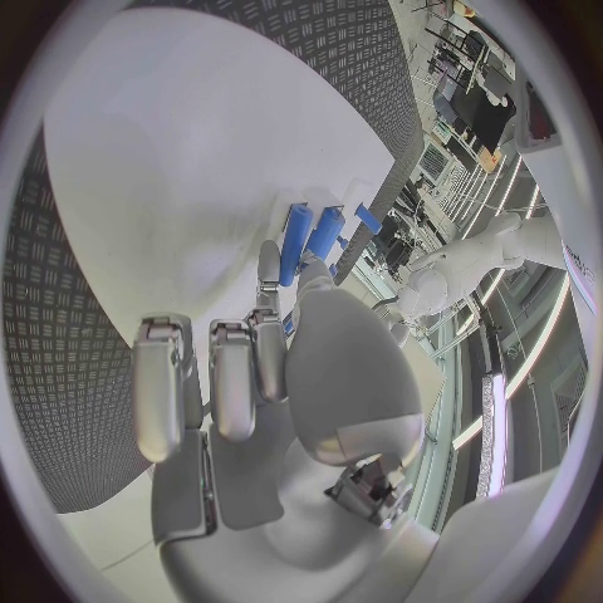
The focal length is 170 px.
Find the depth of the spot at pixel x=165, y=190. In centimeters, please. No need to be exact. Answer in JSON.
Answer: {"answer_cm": 5}
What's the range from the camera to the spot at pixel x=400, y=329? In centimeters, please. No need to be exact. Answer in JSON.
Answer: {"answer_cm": 34}
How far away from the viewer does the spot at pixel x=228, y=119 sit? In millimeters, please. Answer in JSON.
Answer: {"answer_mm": 52}
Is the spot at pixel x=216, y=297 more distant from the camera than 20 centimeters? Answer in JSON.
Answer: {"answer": false}
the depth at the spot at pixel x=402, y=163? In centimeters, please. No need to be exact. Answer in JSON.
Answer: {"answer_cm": 30}
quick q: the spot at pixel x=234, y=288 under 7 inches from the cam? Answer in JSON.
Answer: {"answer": true}
